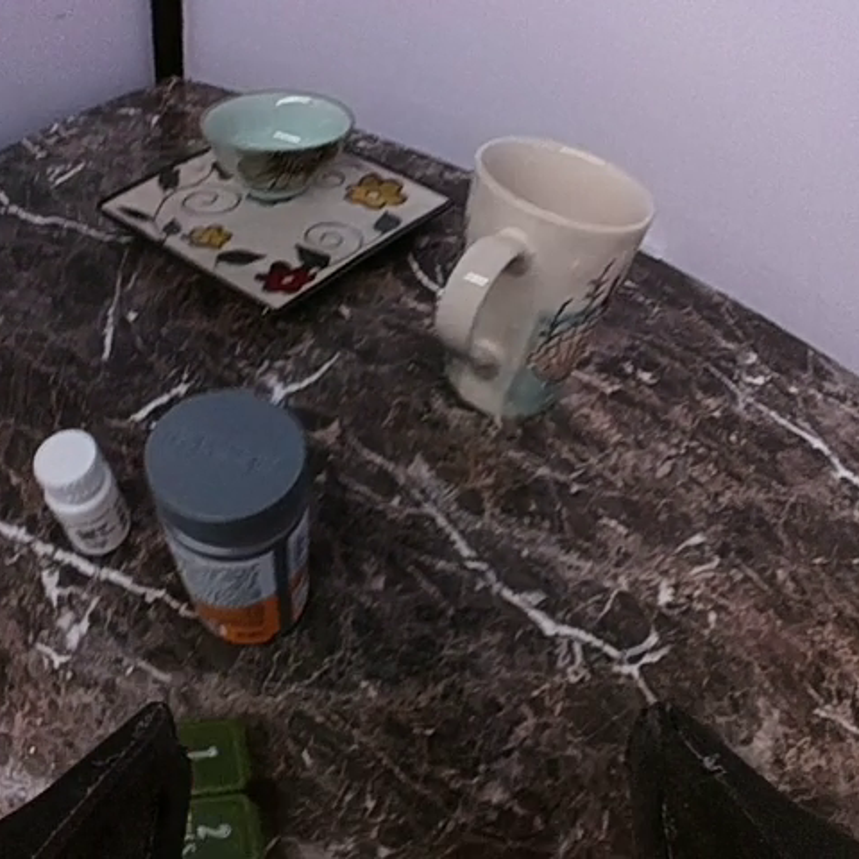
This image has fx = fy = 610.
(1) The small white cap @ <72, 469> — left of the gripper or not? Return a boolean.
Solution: true
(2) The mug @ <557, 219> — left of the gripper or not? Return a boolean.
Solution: false
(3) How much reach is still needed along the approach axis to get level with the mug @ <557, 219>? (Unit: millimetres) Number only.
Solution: 198
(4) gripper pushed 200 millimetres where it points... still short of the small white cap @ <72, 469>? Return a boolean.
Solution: false
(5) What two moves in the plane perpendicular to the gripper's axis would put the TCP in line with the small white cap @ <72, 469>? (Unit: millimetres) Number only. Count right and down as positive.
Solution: [-138, 24]
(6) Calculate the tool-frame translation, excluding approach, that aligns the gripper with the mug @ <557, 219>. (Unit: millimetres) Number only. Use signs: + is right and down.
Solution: [62, -63]
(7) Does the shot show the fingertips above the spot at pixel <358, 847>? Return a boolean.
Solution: true
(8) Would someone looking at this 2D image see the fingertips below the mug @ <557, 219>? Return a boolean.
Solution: true
